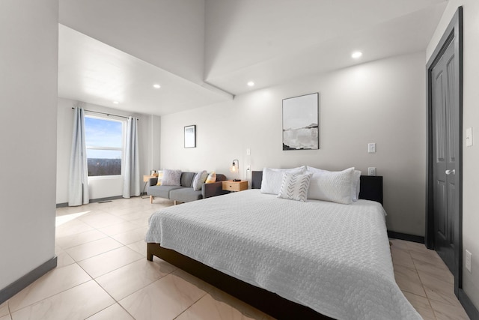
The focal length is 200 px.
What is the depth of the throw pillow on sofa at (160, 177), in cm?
493.0
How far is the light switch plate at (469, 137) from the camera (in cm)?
137.9
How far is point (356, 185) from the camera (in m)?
2.619
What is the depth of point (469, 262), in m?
1.390
